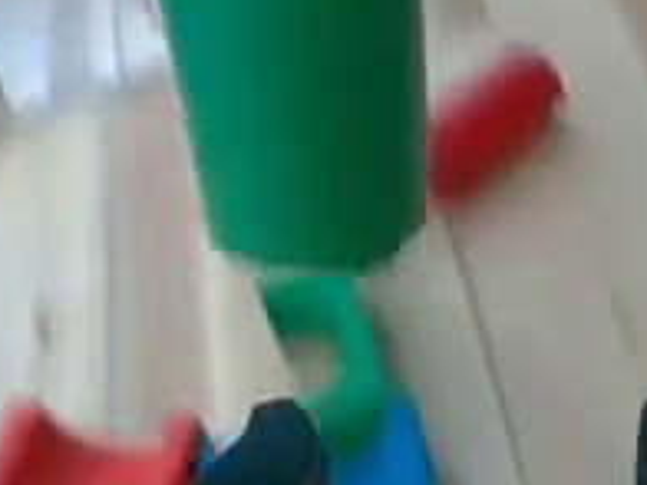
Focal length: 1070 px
Prompt: Identify the one closer to the camera: point (90, 156) or point (84, 1). Answer in JSON.
Response: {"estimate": "point (90, 156)"}

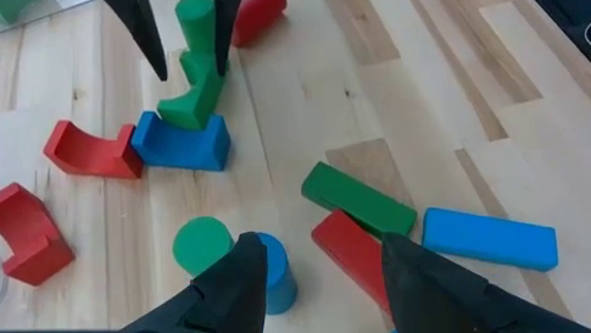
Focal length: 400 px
Prompt: Identify the one closer to the camera: point (185, 159) or point (172, 288). Answer in JSON.
Response: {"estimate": "point (172, 288)"}

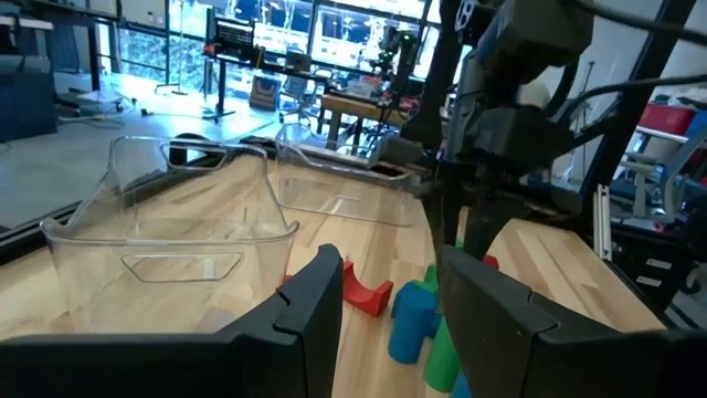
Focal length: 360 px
Prompt: Identify the one closer to the camera: point (586, 229) or point (56, 44). Answer in JSON.
Response: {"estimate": "point (586, 229)"}

